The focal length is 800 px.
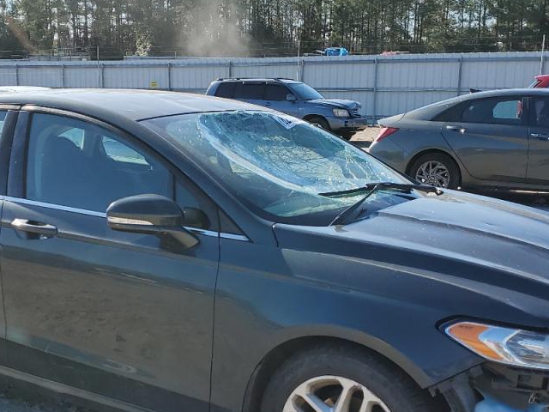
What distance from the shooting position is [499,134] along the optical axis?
36.2 feet

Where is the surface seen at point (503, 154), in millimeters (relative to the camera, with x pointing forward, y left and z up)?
(10961, -3049, 664)

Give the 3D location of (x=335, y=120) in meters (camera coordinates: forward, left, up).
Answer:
(19.42, -1.44, 2.00)

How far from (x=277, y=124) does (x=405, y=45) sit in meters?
65.8

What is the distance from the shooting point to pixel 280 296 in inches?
120

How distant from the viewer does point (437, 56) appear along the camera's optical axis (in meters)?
24.8

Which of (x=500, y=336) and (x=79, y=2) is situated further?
(x=79, y=2)

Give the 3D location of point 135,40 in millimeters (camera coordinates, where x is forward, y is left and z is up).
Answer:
(76302, 13023, 15374)

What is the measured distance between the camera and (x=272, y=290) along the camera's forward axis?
306cm

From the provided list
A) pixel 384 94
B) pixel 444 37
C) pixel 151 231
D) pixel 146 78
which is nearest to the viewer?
pixel 151 231

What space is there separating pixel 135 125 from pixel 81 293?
786 mm

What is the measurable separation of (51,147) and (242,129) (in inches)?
36.4

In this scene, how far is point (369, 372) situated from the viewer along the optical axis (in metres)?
2.86

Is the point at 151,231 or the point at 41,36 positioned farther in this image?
the point at 41,36

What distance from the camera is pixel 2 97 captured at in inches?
162

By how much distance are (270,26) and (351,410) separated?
71598 millimetres

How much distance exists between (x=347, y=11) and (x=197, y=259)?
6752 cm

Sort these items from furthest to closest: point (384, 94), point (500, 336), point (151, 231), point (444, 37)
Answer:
point (444, 37) → point (384, 94) → point (151, 231) → point (500, 336)

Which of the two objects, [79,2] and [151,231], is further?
[79,2]

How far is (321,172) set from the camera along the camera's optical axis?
3.93 meters

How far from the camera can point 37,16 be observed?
76.6 m

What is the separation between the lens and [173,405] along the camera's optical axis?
131 inches

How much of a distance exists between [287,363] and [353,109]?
57.8ft
